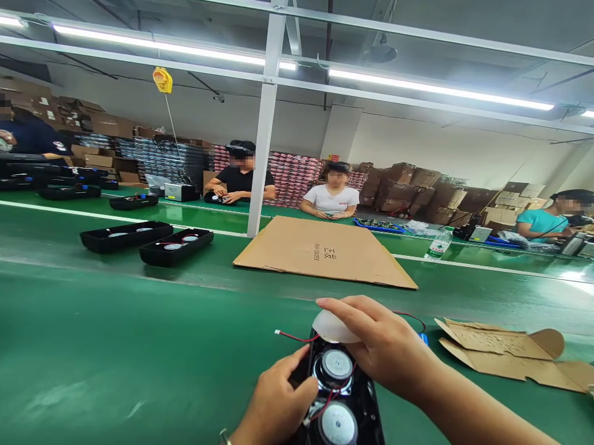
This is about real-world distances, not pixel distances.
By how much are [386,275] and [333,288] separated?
0.736 ft

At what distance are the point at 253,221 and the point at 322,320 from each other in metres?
0.708

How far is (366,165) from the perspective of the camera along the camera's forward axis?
5.457m

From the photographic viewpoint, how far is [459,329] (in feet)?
1.476

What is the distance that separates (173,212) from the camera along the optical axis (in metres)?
1.484

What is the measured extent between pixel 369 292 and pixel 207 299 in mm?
453

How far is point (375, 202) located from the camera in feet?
18.016

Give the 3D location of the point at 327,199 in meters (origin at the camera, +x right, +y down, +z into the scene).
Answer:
(0.251, -0.252, 1.579)

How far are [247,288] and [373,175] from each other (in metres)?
5.554

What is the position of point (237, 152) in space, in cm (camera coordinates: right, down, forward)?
(-42.1, -66.2, 143.5)

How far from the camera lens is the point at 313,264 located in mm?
694

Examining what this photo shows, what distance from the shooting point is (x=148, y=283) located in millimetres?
536

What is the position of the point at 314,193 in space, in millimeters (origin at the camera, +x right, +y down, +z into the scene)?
(149, -311, 1588)

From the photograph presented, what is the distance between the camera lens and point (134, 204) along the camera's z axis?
1222mm

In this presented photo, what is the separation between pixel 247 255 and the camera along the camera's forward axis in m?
0.700

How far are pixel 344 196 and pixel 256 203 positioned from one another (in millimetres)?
893

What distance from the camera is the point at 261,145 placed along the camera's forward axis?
0.727 meters

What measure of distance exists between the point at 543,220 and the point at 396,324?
2921 millimetres

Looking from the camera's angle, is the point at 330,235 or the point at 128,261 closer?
the point at 128,261

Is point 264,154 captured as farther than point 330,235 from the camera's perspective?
No
